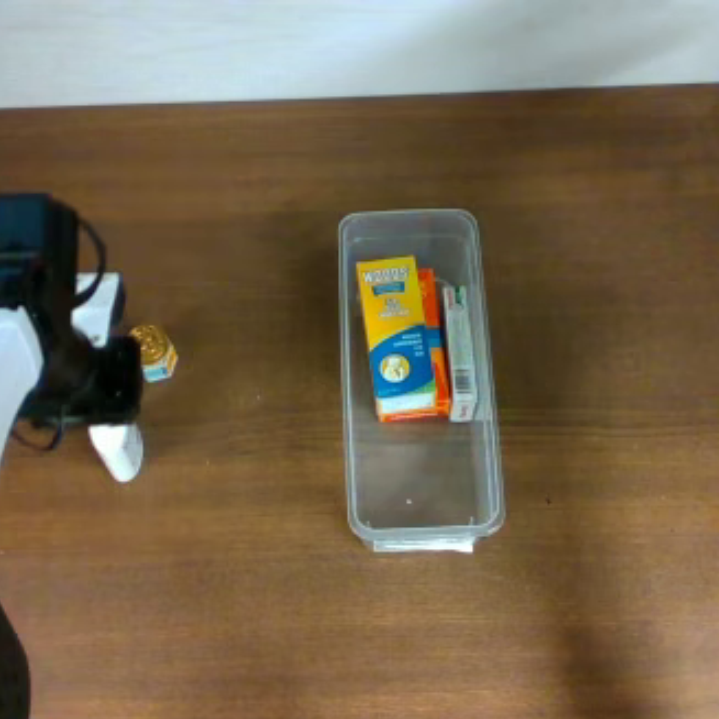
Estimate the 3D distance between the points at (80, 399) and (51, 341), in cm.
12.0
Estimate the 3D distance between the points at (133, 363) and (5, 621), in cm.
31.7
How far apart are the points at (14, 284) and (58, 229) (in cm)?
12.1
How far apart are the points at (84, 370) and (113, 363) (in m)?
0.05
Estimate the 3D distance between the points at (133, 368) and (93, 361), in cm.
4.0
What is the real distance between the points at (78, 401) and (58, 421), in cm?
3.6
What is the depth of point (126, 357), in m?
0.78
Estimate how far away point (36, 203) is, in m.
0.69
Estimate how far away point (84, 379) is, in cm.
73.5
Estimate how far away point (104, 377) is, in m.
0.77
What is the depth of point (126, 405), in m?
0.77
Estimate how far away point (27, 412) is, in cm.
77.2
